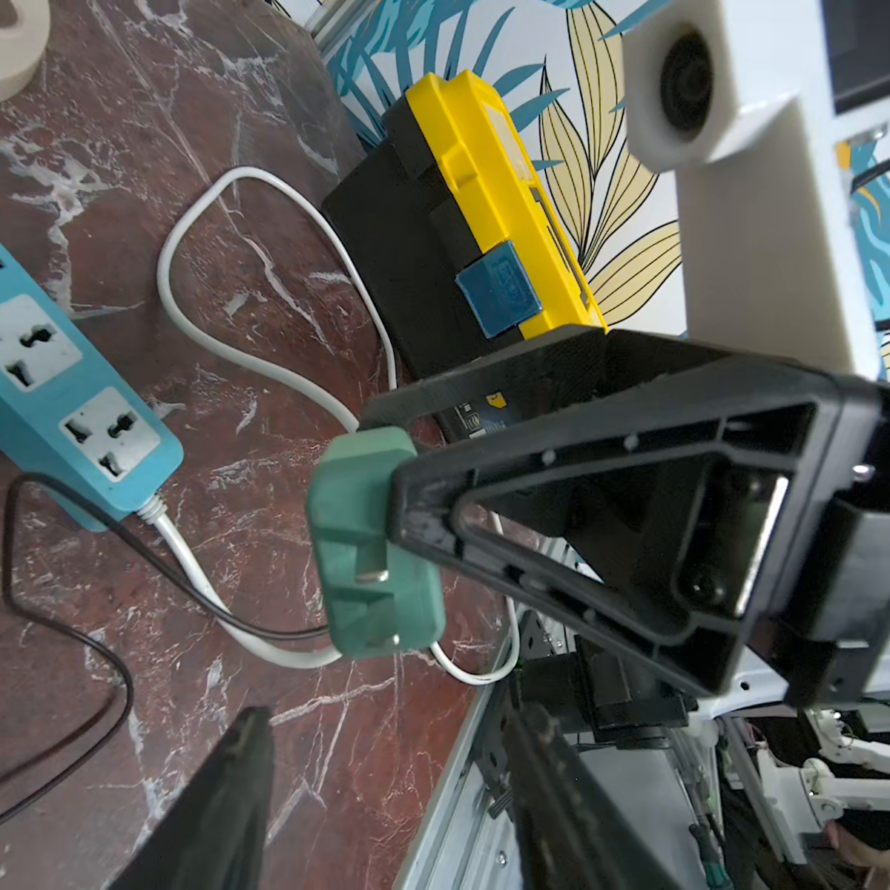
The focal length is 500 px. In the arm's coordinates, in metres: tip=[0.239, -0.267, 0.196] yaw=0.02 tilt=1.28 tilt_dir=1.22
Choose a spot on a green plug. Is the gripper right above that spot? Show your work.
Green plug: at (371, 556)
Going straight down, the gripper lands at: (16, 780)
Gap right in the image ≈ -0.007 m (as if seen from straight overhead; perspective puts the point's pixel right of the landing spot)
Gap up in the image ≈ 0.029 m
Image right, in the arm's axes = (cos(yaw), sin(yaw)) = (cos(0.02), sin(0.02)) = (1.000, 0.020)
Image up, in the arm's axes = (-sin(yaw), cos(yaw)) = (-0.020, 1.000)
Move = gap right · image right + gap up · image up = -0.007 · (1.000, 0.020) + 0.029 · (-0.020, 1.000) = (-0.008, 0.029) m
New position = tip + move = (0.239, -0.267) + (-0.008, 0.029) = (0.231, -0.238) m
Length of the move = √((-0.008)² + 0.029²) = 0.030 m
Lined up (within 0.02 m)? 0.030 ≥ 0.02, so no
